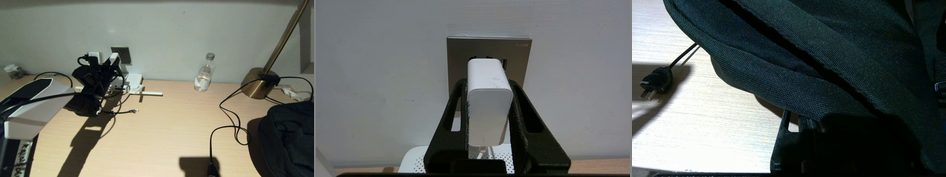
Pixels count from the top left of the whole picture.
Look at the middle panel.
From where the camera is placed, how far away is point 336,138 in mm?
224

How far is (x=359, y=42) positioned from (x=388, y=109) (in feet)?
0.284

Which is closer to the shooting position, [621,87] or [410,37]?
[410,37]

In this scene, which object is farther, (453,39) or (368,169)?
(368,169)

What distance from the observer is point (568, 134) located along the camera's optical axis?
0.797 ft

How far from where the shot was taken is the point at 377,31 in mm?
162

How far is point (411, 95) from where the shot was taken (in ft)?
0.650

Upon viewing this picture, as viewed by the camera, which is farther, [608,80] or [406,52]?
[608,80]

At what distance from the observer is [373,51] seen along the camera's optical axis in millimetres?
171

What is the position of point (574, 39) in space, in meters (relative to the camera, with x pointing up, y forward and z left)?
(0.057, 0.176, -0.113)

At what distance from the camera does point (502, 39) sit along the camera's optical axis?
0.542ft

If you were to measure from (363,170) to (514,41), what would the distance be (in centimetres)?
28.9

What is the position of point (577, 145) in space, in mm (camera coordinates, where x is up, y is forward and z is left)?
(-88, 255, -169)

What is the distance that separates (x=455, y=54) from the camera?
0.170 m

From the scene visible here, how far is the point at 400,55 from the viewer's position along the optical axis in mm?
175

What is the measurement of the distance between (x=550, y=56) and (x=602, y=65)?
0.069 m

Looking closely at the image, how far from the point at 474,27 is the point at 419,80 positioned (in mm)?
87
